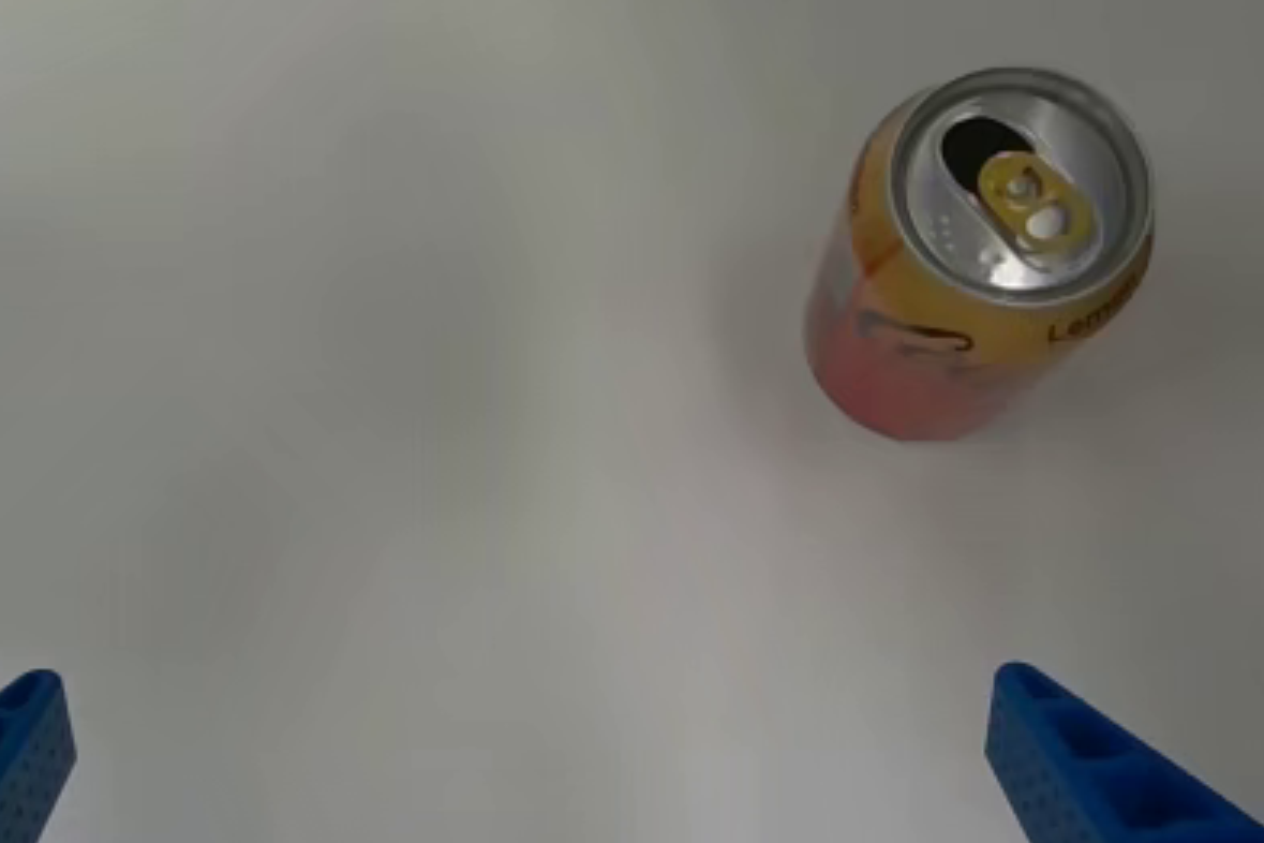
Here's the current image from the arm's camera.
How wide does the hand have to open to take the can located at (979, 265)? Reply in plain English. -> roughly 63 millimetres
Depth to the can located at (979, 265), please. Reply in plain English. -> Somewhere near 264 millimetres.
